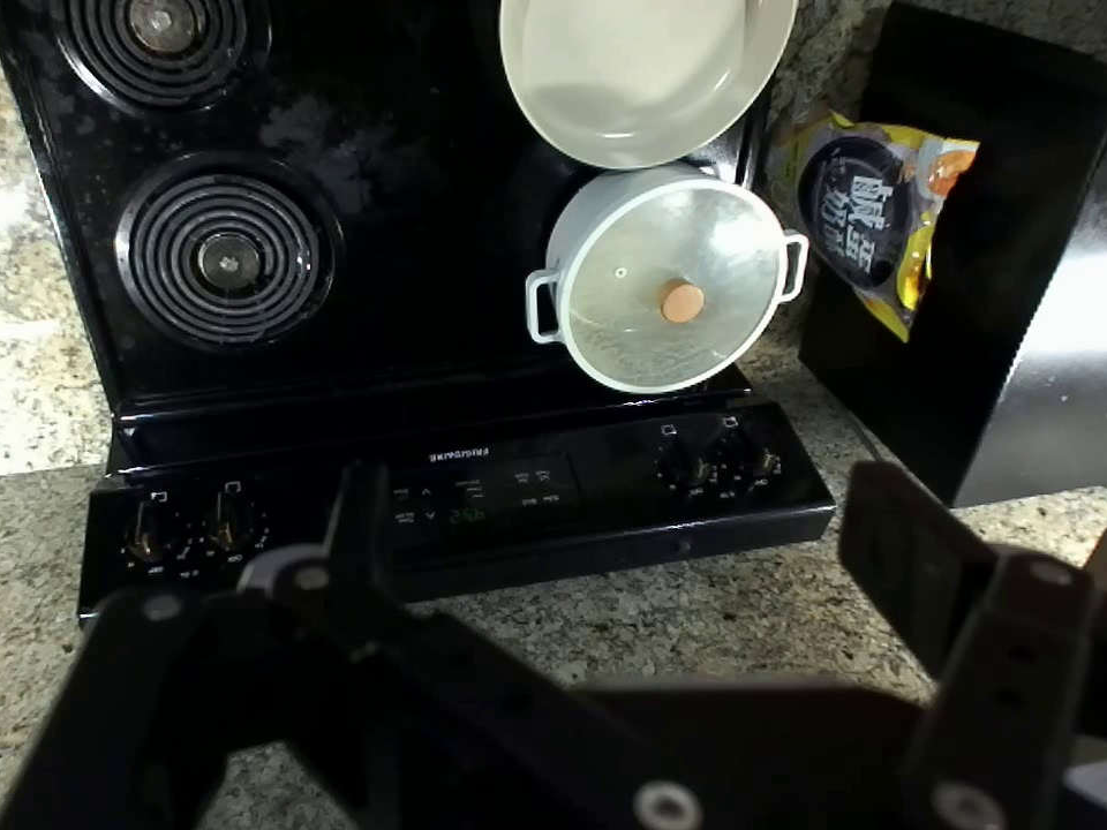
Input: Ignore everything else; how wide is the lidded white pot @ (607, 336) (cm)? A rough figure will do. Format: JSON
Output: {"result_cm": 24}
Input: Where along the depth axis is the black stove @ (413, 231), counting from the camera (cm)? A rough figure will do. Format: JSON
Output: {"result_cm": 88}
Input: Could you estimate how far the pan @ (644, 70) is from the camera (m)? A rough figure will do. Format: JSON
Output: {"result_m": 0.82}
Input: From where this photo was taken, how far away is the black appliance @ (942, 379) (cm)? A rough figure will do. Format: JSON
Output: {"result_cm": 91}
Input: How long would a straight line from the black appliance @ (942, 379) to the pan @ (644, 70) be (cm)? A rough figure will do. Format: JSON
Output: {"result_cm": 46}
